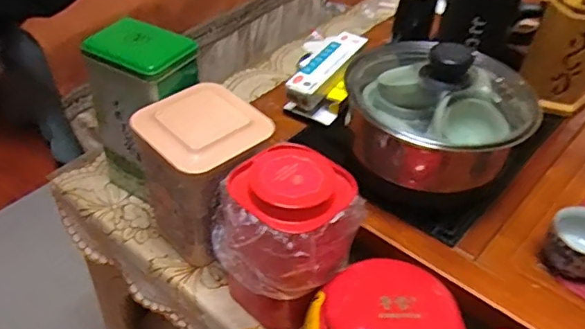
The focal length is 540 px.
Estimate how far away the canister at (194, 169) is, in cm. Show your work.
Opposite edges: (231, 91), (162, 234)
Actual size ~ 15.5 cm
Apparent size = sqrt((231 - 162)**2 + (234 - 91)**2) = 159 px
Depth = focal length * actual size / apparent size = 540 * 15.5 / 159 = 52.6 cm
